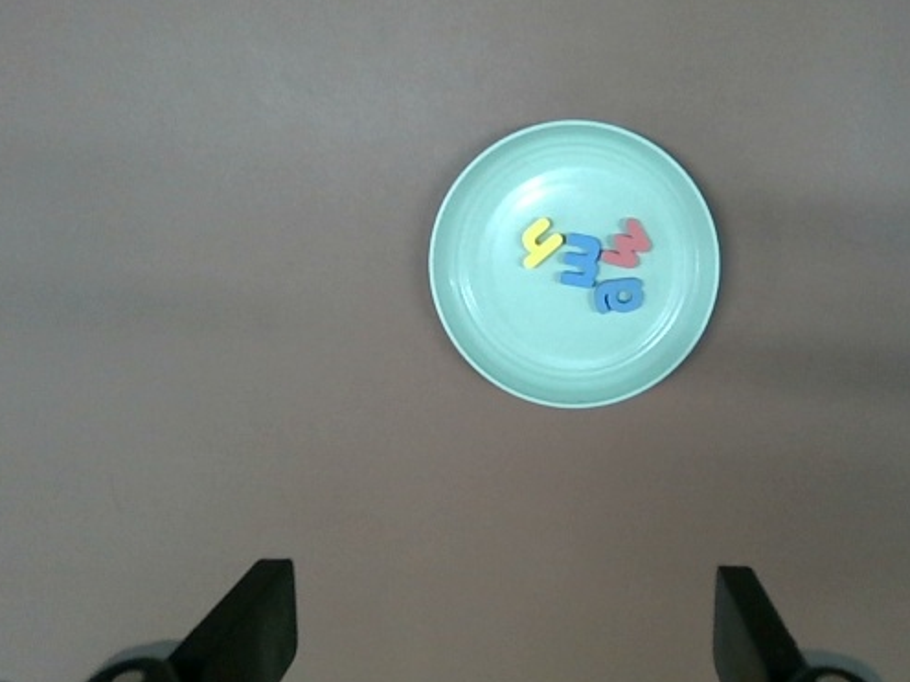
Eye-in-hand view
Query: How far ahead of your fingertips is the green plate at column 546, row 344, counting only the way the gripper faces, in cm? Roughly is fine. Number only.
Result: 37
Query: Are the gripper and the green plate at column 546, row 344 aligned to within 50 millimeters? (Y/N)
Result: Y
